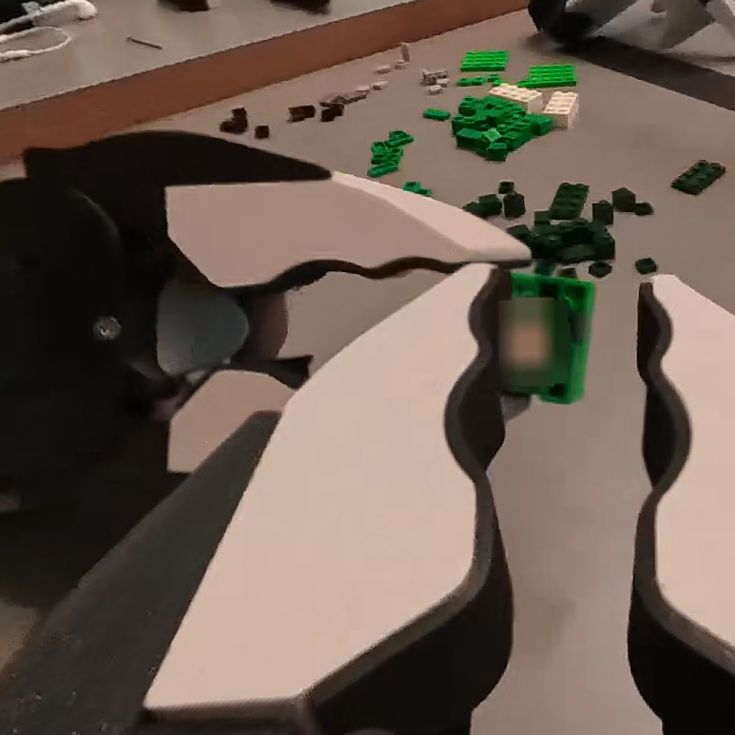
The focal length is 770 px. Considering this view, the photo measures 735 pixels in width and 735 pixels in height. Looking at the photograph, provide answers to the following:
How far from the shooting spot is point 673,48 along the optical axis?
1.729ft

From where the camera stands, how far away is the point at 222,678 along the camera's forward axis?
7.1cm

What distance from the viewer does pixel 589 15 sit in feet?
1.799

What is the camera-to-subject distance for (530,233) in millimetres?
348

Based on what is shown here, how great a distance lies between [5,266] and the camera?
21.1 centimetres

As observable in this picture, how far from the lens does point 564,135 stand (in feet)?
1.453

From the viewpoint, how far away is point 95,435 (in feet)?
0.693
